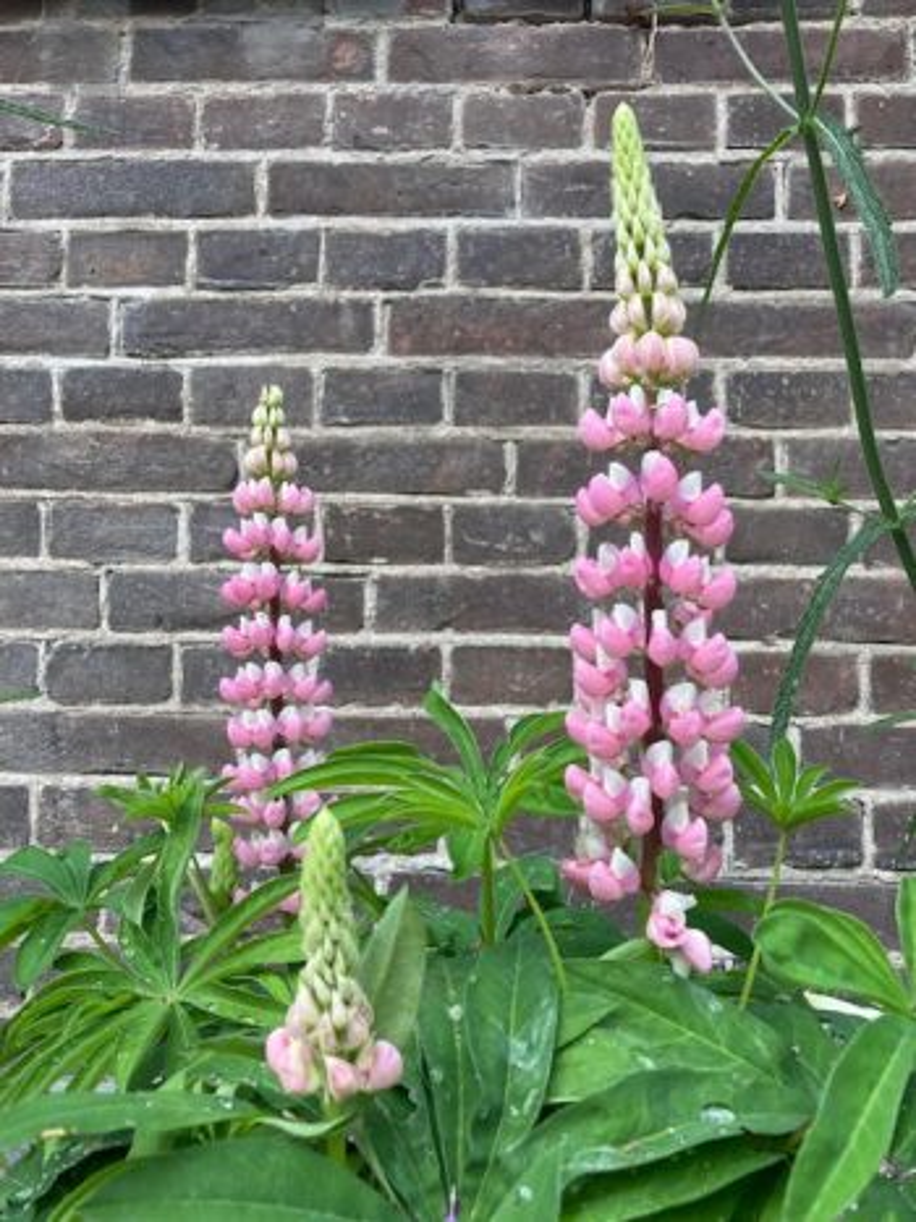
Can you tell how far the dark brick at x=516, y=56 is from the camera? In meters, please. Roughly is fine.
2.16 meters.

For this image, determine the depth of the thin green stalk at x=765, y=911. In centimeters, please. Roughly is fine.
101 centimeters.

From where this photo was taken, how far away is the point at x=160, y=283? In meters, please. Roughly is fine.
2.17 meters.

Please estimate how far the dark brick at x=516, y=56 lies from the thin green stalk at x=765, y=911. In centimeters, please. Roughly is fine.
135 centimeters.

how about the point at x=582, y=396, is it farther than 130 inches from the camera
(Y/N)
N.

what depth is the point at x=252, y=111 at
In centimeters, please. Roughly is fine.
217 centimeters.

